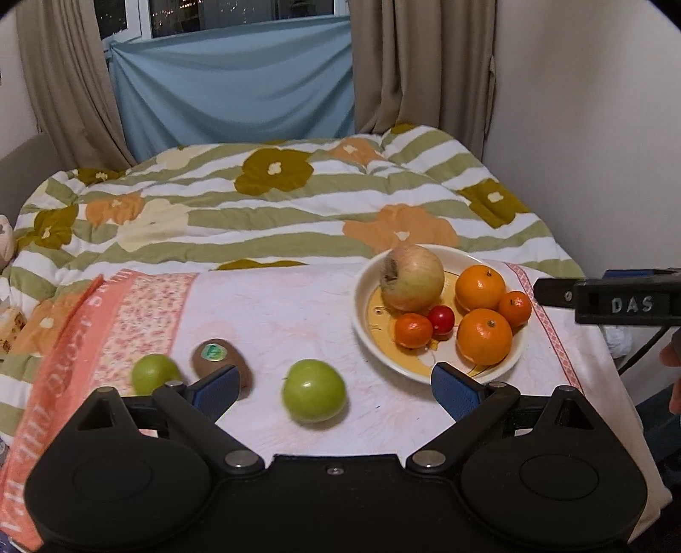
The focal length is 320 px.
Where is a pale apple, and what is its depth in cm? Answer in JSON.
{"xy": [412, 277], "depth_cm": 31.0}
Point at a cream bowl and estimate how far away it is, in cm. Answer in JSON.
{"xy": [366, 276], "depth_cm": 36.1}
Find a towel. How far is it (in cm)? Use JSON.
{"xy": [277, 314], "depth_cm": 36.2}
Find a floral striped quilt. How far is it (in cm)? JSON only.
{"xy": [256, 204], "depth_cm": 85.0}
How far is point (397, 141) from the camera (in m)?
1.116
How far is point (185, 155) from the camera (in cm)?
108.2
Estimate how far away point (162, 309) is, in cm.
36.9
